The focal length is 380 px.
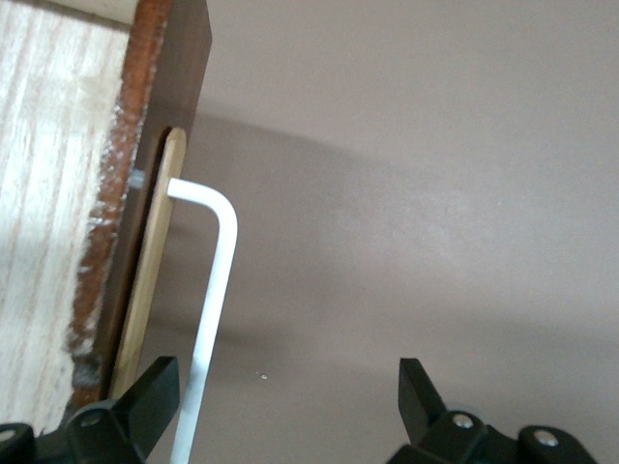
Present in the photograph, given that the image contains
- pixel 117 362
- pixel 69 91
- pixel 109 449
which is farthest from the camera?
pixel 69 91

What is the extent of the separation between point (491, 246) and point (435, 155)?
0.091 meters

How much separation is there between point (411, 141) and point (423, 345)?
0.169 meters

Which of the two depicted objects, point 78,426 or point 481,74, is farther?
point 481,74

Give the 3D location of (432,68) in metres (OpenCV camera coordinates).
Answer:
(0.101, -0.141, 0.312)

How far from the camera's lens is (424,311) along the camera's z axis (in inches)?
12.20

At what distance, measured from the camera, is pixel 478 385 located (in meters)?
0.314

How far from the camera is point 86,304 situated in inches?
4.34

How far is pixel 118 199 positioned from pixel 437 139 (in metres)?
0.268

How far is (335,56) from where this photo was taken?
0.996 ft

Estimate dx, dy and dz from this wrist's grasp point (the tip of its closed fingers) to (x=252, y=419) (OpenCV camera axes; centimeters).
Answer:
(-3.7, 8.3, 13.1)

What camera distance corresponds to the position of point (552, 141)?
322 mm

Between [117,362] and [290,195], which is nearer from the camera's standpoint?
[117,362]

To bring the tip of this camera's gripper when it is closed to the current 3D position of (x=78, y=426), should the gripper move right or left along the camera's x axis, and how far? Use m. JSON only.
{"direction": "left", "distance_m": 0.056}

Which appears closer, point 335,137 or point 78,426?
point 78,426

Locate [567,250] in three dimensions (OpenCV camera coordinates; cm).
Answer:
(22.1, 1.3, 32.3)

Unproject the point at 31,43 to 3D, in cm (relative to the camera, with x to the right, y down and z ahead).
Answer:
(-12.6, -8.7, 16.7)

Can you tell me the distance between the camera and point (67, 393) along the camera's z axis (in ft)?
0.558

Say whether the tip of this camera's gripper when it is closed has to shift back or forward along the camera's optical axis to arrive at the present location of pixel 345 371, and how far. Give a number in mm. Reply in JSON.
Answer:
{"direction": "forward", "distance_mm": 139}

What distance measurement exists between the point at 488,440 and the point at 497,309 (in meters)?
0.240

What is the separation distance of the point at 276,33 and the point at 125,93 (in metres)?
0.226

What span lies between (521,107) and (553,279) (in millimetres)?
151

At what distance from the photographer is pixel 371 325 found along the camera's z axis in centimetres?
30.5

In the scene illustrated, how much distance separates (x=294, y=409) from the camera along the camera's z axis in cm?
29.9

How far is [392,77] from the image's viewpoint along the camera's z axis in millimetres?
309

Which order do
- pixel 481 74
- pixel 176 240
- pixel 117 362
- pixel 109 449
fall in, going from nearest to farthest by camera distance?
1. pixel 109 449
2. pixel 117 362
3. pixel 176 240
4. pixel 481 74

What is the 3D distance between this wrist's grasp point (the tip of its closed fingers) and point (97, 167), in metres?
0.129
